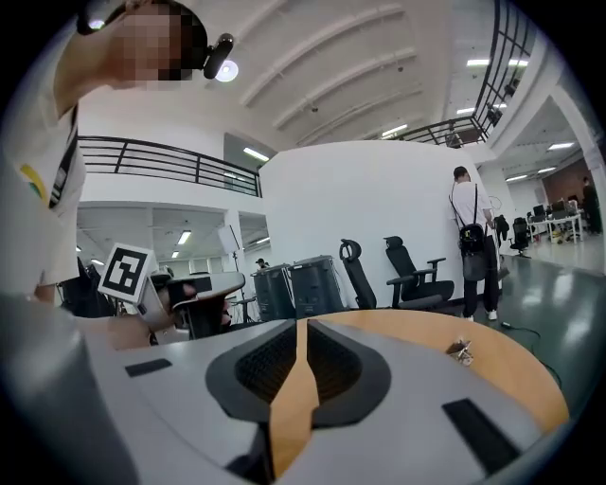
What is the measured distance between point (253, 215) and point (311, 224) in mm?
1508

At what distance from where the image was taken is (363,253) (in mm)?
2167

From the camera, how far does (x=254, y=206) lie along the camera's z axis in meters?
3.241

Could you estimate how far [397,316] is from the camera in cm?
55.6

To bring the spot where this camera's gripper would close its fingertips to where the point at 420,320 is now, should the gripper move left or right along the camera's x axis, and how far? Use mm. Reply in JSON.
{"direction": "right", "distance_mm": 511}

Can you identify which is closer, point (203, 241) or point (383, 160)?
point (383, 160)

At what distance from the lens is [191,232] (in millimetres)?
3698

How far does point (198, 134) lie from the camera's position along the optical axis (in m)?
2.517

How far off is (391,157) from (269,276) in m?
2.770

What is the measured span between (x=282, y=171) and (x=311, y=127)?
4039mm

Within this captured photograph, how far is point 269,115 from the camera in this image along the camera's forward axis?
4.222 meters

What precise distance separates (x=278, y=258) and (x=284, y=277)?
0.855 meters

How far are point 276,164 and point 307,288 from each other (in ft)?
9.967

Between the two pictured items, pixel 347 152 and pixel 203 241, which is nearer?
pixel 347 152

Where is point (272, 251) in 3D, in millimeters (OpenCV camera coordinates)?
(-660, 96, 3369)

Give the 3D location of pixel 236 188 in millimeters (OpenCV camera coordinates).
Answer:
(-1656, -1523, 3404)

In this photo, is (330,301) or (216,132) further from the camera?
(216,132)

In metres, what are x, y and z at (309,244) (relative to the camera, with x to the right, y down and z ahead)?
(0.176, -0.050, 2.743)

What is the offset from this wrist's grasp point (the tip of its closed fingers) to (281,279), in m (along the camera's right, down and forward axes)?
(-0.305, 0.500, 2.297)

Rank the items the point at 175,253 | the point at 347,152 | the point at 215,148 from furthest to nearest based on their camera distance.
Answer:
the point at 175,253, the point at 215,148, the point at 347,152

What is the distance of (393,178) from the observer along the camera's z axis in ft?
6.116

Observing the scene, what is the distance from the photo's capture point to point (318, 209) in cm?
260.7

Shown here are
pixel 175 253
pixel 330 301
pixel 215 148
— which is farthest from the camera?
pixel 175 253

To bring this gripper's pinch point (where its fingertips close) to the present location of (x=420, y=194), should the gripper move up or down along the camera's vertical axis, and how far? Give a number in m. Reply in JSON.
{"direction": "up", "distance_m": 0.824}

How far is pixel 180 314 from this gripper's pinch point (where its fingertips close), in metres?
0.197

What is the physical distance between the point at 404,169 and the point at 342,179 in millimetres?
1038

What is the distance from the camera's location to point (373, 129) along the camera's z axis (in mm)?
5268
